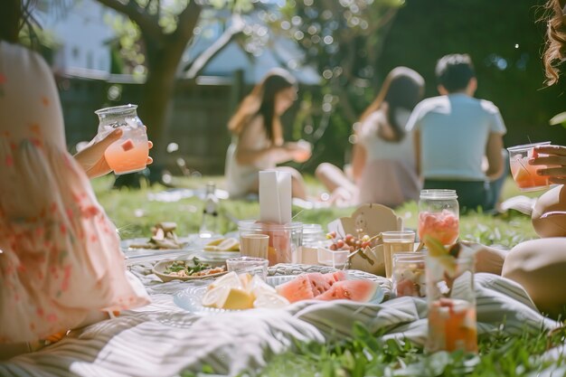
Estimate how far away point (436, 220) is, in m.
2.898
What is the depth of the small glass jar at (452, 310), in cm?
197.9
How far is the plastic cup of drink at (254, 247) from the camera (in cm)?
304.7
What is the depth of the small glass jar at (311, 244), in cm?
347.5
